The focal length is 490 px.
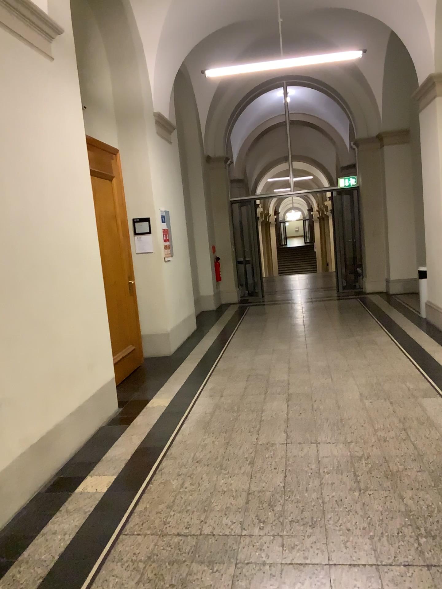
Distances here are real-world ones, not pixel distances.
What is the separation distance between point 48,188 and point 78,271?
0.68 metres

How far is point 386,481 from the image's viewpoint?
269cm

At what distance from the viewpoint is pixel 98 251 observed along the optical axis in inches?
184

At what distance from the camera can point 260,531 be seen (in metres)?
2.36

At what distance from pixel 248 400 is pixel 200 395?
482 mm

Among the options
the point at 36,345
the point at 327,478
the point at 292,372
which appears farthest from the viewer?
the point at 292,372

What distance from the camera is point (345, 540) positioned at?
7.31 feet

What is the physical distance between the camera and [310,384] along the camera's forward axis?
4.44 meters

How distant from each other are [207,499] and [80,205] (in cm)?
234

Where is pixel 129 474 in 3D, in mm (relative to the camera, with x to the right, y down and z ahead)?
(-563, 1149, 3027)

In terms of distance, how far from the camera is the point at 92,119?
419 centimetres

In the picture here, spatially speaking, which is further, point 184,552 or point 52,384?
point 52,384

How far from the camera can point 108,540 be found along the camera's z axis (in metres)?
2.38

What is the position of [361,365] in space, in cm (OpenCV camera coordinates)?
(139, 77, 483)

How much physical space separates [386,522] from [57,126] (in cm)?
322

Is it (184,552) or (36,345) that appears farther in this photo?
(36,345)

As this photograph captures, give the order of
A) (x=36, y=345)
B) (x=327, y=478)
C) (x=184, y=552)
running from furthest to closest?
(x=36, y=345), (x=327, y=478), (x=184, y=552)

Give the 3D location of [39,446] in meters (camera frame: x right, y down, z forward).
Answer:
(-1.10, 0.96, 2.98)

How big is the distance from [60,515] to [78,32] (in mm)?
3602

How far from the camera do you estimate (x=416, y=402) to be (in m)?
3.78

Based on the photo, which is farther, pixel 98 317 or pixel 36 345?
pixel 98 317

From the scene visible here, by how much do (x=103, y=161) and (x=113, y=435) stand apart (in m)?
2.29

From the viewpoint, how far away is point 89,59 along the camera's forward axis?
421 cm
